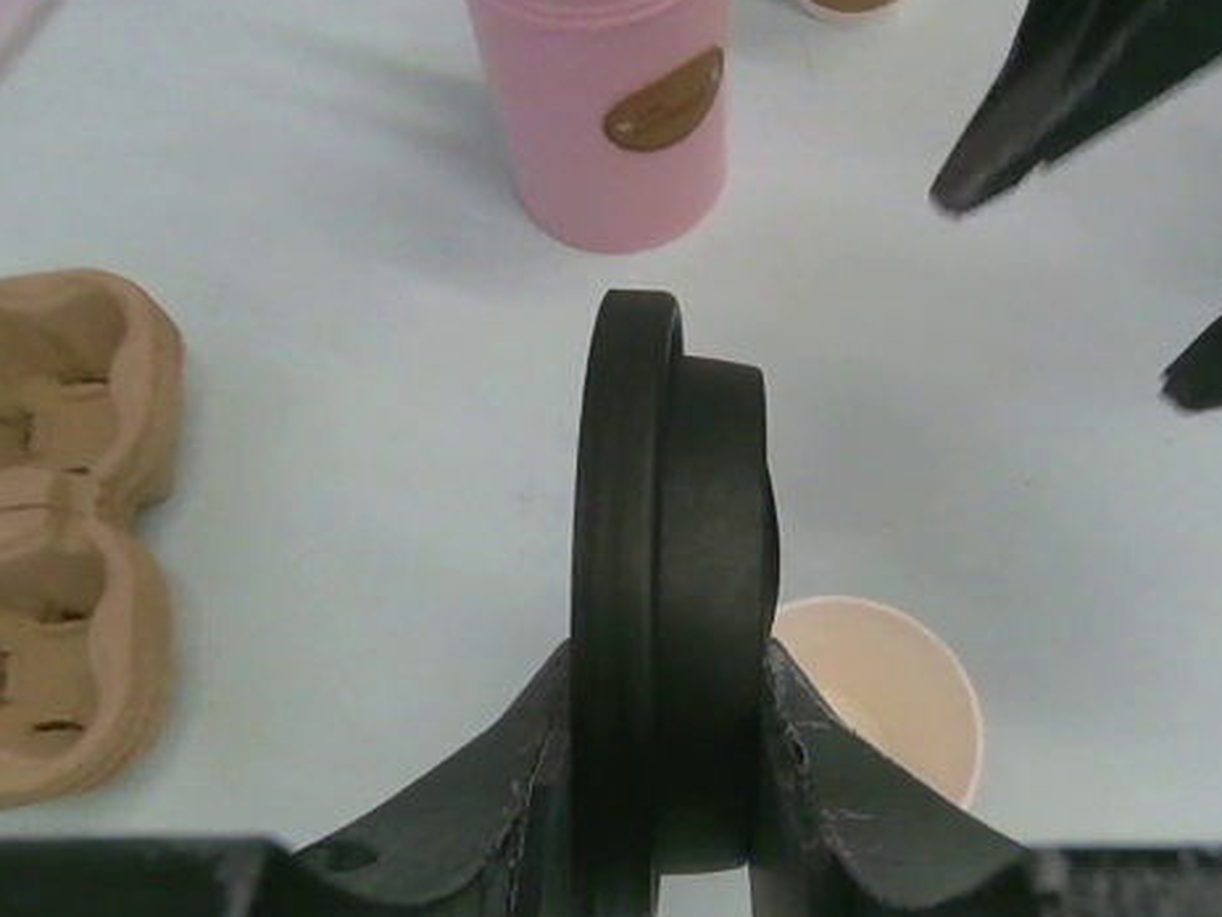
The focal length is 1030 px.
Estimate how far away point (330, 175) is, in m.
0.51
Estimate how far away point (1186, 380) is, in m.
0.23
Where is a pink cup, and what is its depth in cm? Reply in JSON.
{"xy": [604, 64], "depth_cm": 37.8}
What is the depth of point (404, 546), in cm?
44.0
